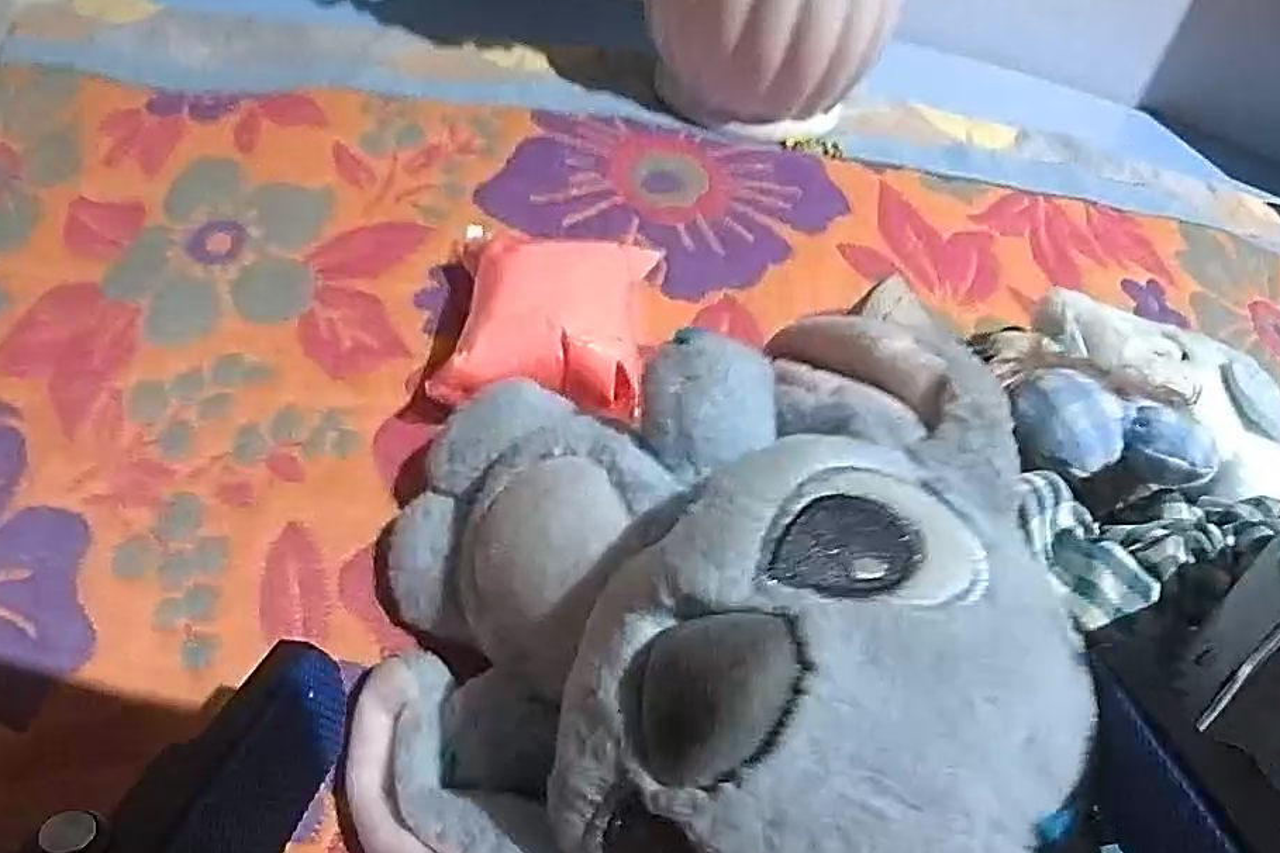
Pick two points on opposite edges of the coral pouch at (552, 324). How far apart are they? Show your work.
Physical size ≈ 4.0 cm
Edge pixels: (466, 316), (644, 333)
Size in pixels = sqrt((644 - 466)^2 + (333 - 316)^2) = 179 px
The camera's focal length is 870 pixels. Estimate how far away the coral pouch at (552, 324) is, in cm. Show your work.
Distance from the camera = focal length * physical size / size in pixels = 870 * 4.0 / 179 = 19.4 cm
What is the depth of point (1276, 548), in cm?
10.9
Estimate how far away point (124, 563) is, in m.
0.15
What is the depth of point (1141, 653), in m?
0.10
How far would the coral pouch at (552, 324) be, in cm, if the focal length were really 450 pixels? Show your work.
Distance from the camera = focal length * physical size / size in pixels = 450 * 4.0 / 179 = 10.1 cm
